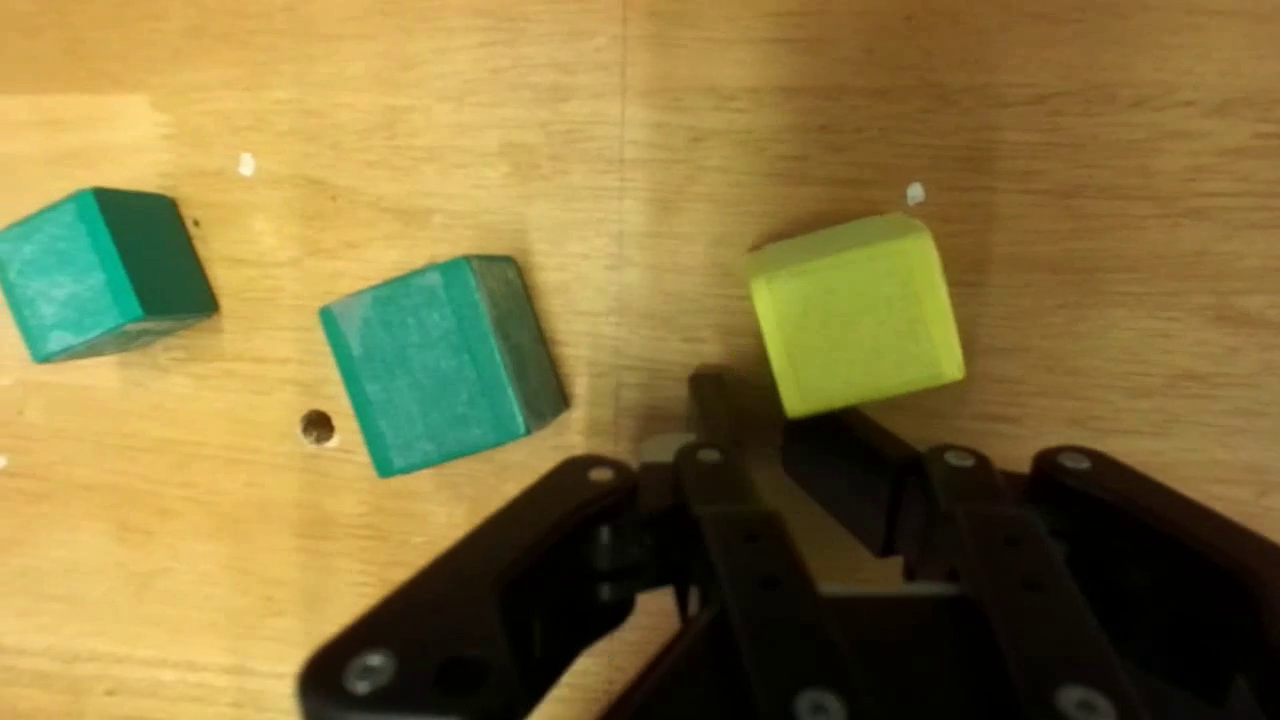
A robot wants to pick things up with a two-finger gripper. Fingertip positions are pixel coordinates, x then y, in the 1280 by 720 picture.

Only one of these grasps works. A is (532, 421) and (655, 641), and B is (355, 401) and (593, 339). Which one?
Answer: B

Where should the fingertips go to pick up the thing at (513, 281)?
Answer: [[422, 236], [538, 464]]

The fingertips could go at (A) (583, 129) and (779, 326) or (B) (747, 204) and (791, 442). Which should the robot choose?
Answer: B

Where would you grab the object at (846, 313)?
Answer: [[714, 342], [981, 272]]

